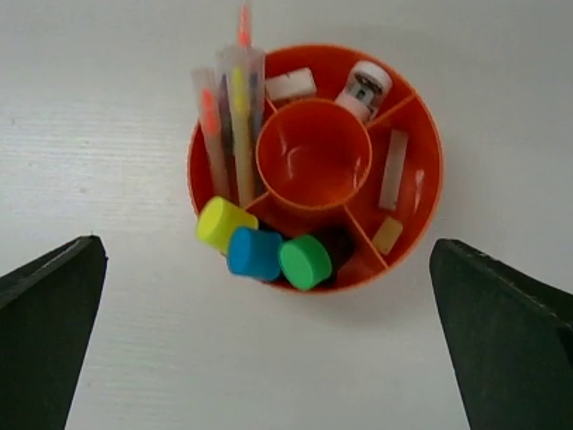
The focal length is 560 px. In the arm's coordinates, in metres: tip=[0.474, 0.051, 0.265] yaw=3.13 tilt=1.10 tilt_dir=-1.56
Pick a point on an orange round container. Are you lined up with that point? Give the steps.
Orange round container: at (320, 160)
Spot straight below the gripper: (282, 279)
Error right in the image ≈ 0.024 m
Error up in the image ≈ 0.084 m
Image right, in the arm's axes = (cos(yaw), sin(yaw)) = (cos(3.13), sin(3.13)) = (-1.000, 0.012)
Image up, in the arm's axes = (-sin(yaw), cos(yaw)) = (-0.012, -1.000)
Move = error right × image right + error up × image up = 0.024 × (-1.000, 0.012) + 0.084 × (-0.012, -1.000) = (-0.025, -0.084) m
Target = tip + move = (0.474, 0.051) + (-0.025, -0.084) = (0.449, -0.033) m
Length of the move = √((-0.025)² + (-0.084)²) = 0.088 m
Lined up (within 0.02 m)? 0.088 ≥ 0.02, so no
